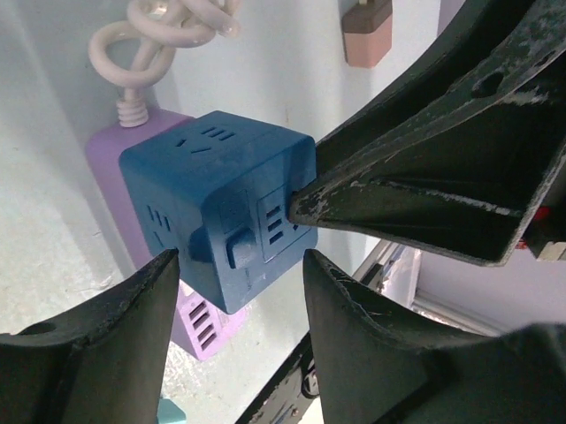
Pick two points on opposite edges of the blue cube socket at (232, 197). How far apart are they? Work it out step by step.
Actual span ≈ 8.1 cm
Edges: (201, 116), (267, 286)
Apparent span = √((267 - 201)² + (286 - 116)²) = 182 px
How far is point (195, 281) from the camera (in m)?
0.154
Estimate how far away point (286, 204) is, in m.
0.153
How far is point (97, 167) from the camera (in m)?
0.178
